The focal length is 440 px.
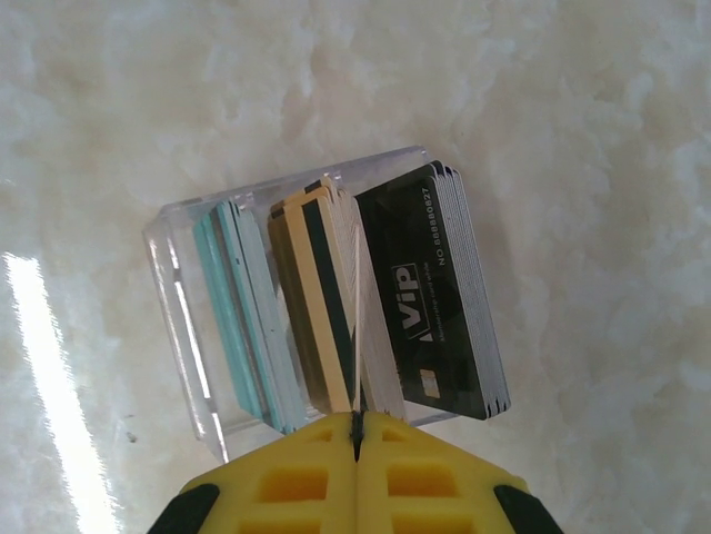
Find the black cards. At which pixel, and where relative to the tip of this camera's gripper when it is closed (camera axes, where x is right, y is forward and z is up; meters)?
(439, 289), offset (0.029, 0.060, 0.029)

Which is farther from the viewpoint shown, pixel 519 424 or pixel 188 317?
pixel 519 424

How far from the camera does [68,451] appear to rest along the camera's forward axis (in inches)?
7.66

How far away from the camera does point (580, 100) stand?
0.246 metres

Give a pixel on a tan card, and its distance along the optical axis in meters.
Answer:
[366, 323], 0.152 meters

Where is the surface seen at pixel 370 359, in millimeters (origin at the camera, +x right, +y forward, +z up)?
(5, 152, -31)

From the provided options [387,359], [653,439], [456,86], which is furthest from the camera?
[653,439]

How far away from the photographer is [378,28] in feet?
0.732

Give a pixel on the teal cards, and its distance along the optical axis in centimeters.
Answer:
(239, 323), 16.9 centimeters

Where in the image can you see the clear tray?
[178,289]

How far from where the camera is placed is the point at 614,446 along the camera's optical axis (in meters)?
0.250

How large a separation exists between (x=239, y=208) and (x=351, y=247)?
0.141 feet

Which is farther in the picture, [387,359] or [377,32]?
[377,32]

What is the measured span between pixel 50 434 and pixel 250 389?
0.097 metres

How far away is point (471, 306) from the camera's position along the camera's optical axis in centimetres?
14.6

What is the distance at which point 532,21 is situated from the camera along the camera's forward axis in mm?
240

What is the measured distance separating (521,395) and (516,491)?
0.193m

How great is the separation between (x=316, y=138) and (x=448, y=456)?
0.584 feet

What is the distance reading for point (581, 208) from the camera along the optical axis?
0.246m

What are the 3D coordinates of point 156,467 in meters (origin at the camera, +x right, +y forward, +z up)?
(-0.093, 0.202, -0.091)

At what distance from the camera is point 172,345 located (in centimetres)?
20.3
